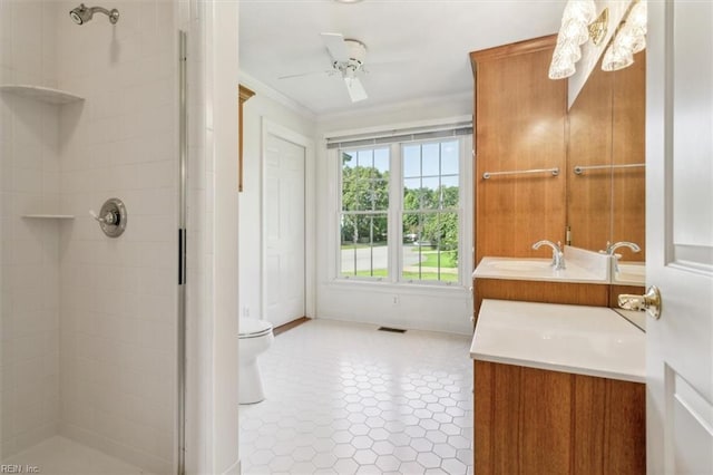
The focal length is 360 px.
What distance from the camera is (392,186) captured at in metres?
4.07

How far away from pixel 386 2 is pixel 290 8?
0.60 meters

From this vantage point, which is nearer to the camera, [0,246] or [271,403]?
[0,246]

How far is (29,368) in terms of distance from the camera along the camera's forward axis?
1.56 meters

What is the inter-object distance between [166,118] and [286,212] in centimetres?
266

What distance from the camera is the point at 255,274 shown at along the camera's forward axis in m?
3.48

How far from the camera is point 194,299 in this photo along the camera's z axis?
127cm

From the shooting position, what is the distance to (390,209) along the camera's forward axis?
4.10 metres

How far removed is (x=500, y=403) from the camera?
106 cm

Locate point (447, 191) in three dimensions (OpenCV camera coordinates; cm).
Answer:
(98, -50, 388)

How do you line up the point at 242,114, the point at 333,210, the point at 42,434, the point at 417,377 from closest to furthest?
the point at 42,434 < the point at 417,377 < the point at 242,114 < the point at 333,210

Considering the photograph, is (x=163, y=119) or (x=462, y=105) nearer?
(x=163, y=119)

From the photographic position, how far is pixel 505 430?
1.06 m

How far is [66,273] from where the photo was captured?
1.62m

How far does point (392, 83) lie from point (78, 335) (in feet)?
10.1

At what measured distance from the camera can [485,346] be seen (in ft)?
3.72

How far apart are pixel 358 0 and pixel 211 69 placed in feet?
4.50

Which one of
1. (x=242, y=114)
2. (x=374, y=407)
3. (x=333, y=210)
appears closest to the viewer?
(x=374, y=407)

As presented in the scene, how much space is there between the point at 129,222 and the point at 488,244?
7.97 feet

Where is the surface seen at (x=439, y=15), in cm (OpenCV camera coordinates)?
(54, -145, 236)

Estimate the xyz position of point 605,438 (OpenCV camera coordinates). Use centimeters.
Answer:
(66, 53, 96)

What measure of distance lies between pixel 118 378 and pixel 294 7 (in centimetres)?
225

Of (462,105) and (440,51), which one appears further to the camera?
(462,105)
